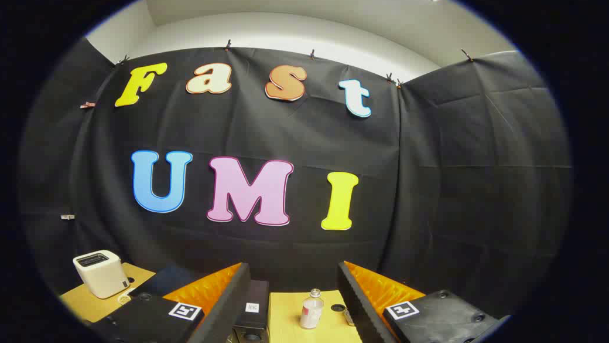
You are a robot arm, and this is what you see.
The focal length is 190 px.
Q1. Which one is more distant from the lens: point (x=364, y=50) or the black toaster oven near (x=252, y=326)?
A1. point (x=364, y=50)

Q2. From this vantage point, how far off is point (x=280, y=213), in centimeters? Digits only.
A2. 78.3

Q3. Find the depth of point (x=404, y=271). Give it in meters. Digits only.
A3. 0.773

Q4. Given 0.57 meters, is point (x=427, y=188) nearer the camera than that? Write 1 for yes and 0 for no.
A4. 0

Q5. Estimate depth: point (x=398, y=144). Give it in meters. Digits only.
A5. 1.016

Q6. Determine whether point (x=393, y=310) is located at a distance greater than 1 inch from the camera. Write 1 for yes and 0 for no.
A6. 1

